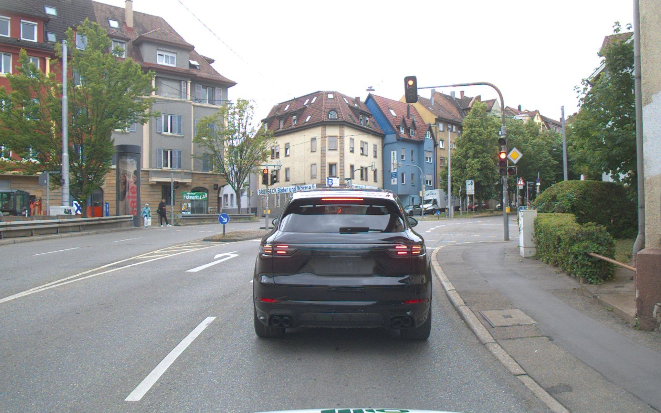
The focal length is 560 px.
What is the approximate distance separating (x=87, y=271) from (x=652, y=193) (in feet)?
34.8

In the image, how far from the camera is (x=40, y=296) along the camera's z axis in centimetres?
868

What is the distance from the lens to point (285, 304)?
18.3ft

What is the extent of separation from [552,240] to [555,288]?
2.29 metres

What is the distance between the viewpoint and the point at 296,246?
18.4ft

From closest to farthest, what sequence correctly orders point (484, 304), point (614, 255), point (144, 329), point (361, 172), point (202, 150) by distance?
point (144, 329) < point (484, 304) < point (614, 255) < point (202, 150) < point (361, 172)

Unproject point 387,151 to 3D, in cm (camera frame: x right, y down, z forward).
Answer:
(733, -692, 7880)

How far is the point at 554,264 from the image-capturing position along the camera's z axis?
1109cm

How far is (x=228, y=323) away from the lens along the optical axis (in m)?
7.06

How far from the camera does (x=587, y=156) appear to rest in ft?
54.8

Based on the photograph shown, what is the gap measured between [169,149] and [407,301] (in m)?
50.9

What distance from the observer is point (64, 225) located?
24.8 meters

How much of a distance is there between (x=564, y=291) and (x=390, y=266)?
4172 millimetres

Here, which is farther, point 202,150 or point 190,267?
point 202,150

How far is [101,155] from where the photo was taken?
29.2 m

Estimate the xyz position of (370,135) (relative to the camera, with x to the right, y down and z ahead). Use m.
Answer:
(4.70, -8.78, 75.77)

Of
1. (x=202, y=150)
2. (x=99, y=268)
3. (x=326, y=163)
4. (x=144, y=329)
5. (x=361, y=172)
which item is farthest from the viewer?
(x=361, y=172)

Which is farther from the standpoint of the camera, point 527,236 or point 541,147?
point 541,147

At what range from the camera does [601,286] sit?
321 inches

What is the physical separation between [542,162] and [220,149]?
127ft

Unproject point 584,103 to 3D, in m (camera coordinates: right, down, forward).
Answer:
(7.29, -2.79, 16.32)

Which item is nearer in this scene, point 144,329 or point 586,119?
point 144,329

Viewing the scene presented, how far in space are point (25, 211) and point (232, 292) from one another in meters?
19.7
